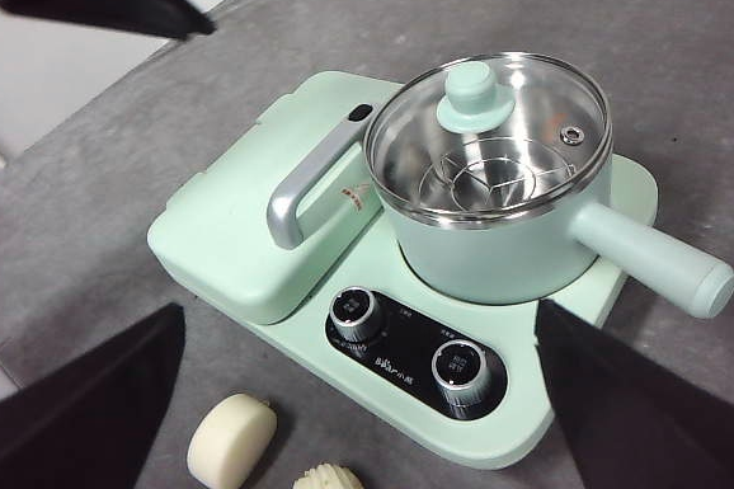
Aim at the smooth roll image vertical direction: Down
the smooth roll L/R of the fingertips: Left
the smooth roll ahead of fingertips along the approach axis: 0.19 meters
